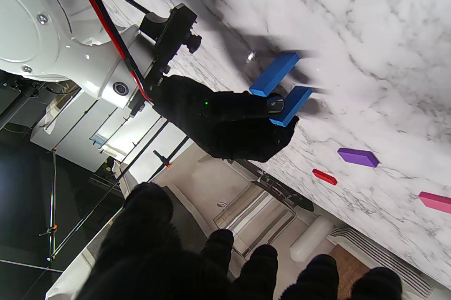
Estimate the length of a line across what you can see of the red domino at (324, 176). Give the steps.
True span ~ 4.7 cm
Opposite edges: (312, 171), (337, 182)
Span in pixels = sqrt((337 - 312)**2 + (182 - 171)**2) = 27 px
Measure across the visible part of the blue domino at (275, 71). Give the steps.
True span ~ 4.6 cm
Opposite edges: (255, 94), (293, 53)
Span in pixels = sqrt((293 - 255)**2 + (94 - 53)**2) = 56 px
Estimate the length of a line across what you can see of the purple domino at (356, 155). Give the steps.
True span ~ 4.4 cm
Opposite edges: (338, 152), (378, 160)
Span in pixels = sqrt((378 - 338)**2 + (160 - 152)**2) = 41 px
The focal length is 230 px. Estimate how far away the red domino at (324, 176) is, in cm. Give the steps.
Depth = focal length * true span / span in pixels = 230 * 4.7 / 27 = 40.0 cm
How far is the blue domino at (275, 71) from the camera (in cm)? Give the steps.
Depth = focal length * true span / span in pixels = 230 * 4.6 / 56 = 18.9 cm
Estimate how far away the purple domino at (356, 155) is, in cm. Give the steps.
Depth = focal length * true span / span in pixels = 230 * 4.4 / 41 = 24.7 cm
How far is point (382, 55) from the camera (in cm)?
13.5
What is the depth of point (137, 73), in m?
0.198
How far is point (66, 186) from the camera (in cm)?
386.4
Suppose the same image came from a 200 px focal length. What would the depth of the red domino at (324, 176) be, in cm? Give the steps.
Depth = focal length * true span / span in pixels = 200 * 4.7 / 27 = 34.8 cm
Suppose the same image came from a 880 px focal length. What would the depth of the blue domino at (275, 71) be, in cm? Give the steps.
Depth = focal length * true span / span in pixels = 880 * 4.6 / 56 = 72.3 cm
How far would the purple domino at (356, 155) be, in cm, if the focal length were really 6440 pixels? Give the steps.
Depth = focal length * true span / span in pixels = 6440 * 4.4 / 41 = 691.1 cm
